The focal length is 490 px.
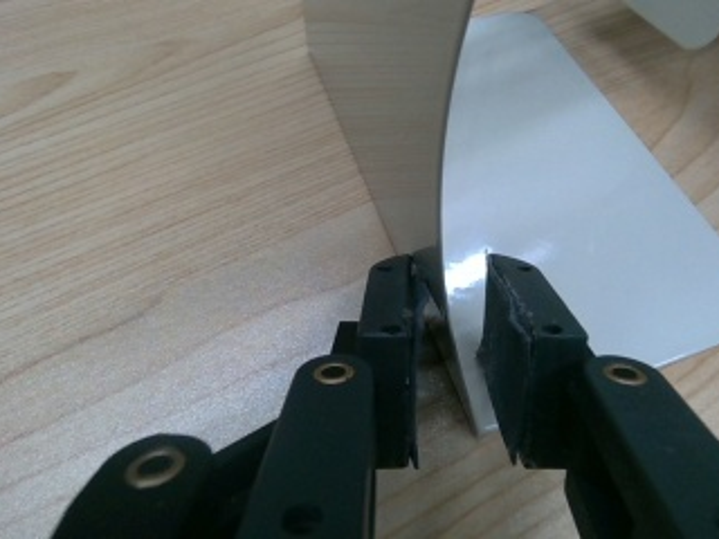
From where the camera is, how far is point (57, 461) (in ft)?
0.331

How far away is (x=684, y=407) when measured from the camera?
2.26 inches

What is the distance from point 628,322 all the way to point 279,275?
8.0 cm

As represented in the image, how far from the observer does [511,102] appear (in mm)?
150

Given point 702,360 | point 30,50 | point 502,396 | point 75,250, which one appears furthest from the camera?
point 30,50

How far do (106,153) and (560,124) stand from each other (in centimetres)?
13.3

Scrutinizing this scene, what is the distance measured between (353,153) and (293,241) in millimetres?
33

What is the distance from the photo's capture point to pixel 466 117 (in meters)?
0.145

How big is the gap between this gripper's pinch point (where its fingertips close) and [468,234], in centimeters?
1.6

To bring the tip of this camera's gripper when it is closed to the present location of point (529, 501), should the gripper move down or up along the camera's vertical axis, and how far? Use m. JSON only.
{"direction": "down", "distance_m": 0.040}

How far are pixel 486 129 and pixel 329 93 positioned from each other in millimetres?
50

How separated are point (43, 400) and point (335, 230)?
7.4 cm

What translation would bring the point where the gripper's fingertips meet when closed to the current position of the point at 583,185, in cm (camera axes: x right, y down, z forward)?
(3.9, -2.9, 1.2)

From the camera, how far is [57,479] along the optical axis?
3.90 inches

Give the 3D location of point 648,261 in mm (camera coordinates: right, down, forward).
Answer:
(66, -2, 105)

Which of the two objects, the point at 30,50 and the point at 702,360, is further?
the point at 30,50

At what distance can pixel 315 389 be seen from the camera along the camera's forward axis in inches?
2.60

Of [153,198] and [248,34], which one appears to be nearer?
[153,198]

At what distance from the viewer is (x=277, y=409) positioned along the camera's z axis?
105mm

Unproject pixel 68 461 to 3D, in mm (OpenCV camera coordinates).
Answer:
(-57, 38, 101)

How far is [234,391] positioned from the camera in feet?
0.352

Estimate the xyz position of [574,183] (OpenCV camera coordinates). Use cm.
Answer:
(5.7, -2.3, 12.4)

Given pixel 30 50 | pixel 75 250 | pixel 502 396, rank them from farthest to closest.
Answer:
pixel 30 50
pixel 75 250
pixel 502 396

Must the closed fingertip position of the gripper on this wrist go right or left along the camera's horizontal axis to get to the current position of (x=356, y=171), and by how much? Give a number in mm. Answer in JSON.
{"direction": "left", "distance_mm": 21}

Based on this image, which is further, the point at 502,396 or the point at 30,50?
the point at 30,50

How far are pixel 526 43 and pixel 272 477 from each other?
168 mm

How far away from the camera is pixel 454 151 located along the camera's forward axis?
0.442ft
